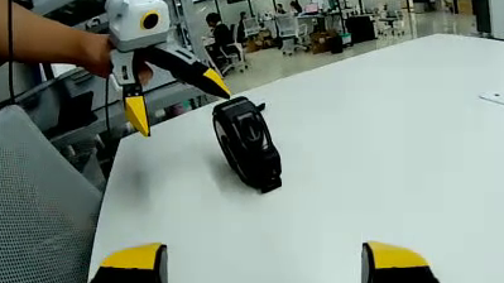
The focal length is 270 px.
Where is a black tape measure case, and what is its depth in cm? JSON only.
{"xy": [240, 126], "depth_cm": 26.4}
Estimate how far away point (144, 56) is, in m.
0.333
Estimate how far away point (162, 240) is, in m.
0.223
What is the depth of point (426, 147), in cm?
26.3
